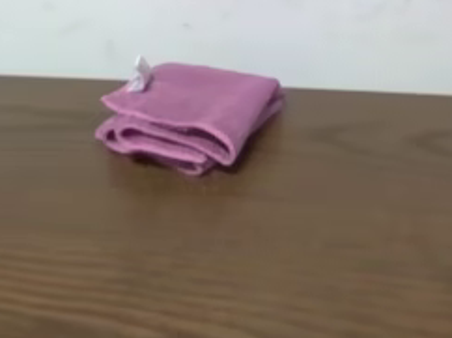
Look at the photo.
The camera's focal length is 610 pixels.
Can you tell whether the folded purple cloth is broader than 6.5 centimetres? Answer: yes
